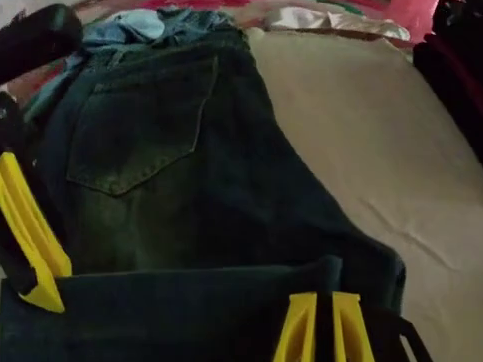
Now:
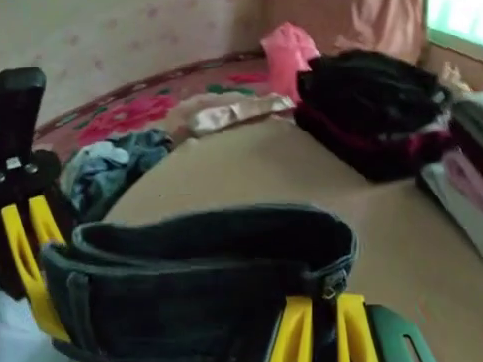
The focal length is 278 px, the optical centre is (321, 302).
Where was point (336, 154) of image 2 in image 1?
[461, 129]
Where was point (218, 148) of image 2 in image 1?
[292, 51]
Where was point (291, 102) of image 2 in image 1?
[411, 37]
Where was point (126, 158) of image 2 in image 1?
[158, 32]
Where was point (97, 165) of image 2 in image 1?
[108, 34]
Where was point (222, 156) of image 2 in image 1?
[291, 64]
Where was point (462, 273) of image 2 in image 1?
out of view
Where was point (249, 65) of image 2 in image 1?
out of view
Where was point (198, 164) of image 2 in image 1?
hidden
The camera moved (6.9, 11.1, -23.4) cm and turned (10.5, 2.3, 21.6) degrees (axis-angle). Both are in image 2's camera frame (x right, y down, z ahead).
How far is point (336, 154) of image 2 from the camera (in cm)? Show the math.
Match in image 1: (461, 129)
Lens distortion: too large to triangulate
Depth by eye ≈ 67.3 cm
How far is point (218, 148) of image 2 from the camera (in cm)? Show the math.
Match in image 1: (292, 51)
Lens distortion: too large to triangulate
Depth by eye ≈ 68.1 cm
